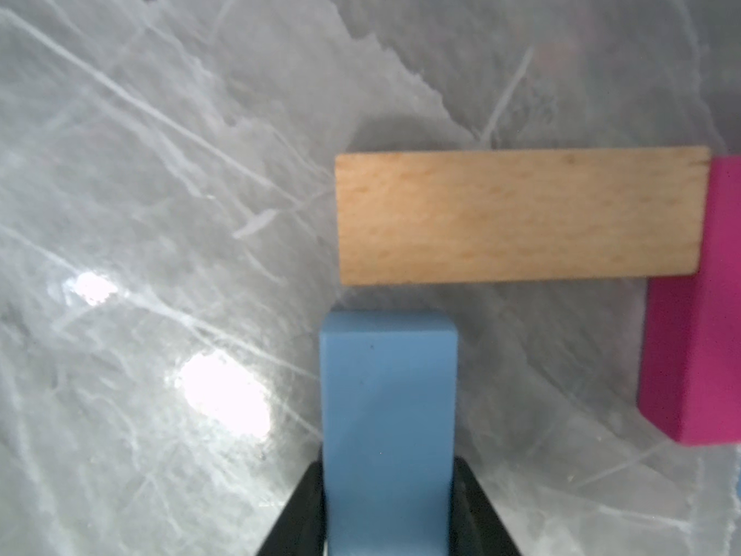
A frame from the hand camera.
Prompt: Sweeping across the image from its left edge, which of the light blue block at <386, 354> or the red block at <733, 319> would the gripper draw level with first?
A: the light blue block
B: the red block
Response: A: the light blue block

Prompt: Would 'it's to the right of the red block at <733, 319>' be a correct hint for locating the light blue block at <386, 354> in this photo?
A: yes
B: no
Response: B: no

